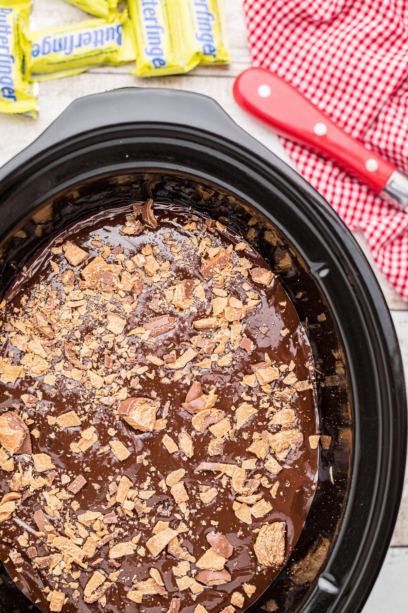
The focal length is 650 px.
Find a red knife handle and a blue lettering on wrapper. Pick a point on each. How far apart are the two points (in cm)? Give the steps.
Red knife handle: at (308, 125), depth ≈ 41.7 cm
Blue lettering on wrapper: at (78, 42), depth ≈ 41.8 cm
Offset across the image ≈ 15.8 cm
Depth offset = 41.8 − 41.7 = 0.1 cm
Distance = √(offset across the image² + depth offset²) = √(15.8² + 0.1²) = 15.8 cm
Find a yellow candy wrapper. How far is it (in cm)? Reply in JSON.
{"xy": [77, 48], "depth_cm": 41.8}
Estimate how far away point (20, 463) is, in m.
0.407
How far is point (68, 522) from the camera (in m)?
0.407
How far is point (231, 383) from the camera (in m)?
0.411
